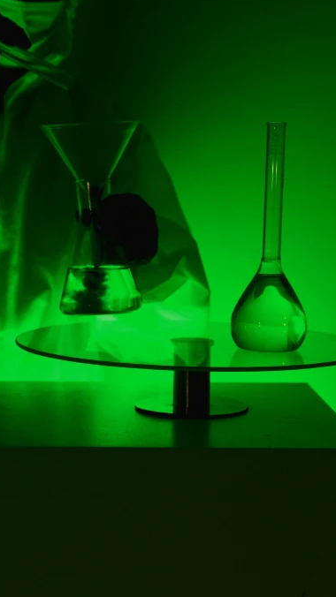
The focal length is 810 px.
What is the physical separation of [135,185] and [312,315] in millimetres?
377

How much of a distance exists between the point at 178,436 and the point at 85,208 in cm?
41

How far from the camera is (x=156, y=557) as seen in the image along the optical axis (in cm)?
93

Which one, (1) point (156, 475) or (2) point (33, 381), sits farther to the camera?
(2) point (33, 381)

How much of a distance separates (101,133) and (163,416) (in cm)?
48

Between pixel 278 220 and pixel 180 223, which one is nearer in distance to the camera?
pixel 278 220

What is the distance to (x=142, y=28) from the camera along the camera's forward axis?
1364 mm

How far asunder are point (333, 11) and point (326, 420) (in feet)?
2.30

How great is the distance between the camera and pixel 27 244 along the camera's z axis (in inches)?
54.8

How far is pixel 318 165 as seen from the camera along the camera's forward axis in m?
1.38

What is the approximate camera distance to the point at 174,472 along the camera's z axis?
93 cm

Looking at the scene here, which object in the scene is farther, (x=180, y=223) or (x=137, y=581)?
(x=180, y=223)

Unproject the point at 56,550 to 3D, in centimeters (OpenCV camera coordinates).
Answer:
(-13, 29, 94)

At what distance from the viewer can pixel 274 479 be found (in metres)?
0.93

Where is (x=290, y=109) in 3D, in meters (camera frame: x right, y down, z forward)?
(0.21, -0.32, 1.37)

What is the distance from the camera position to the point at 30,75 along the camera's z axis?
1.37 meters

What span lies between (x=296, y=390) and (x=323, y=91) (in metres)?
0.50

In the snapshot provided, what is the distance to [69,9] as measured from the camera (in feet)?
4.45

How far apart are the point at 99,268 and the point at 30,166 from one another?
33 cm

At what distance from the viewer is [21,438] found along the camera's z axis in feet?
3.19

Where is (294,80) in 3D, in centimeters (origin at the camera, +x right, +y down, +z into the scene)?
(21, -36, 137)
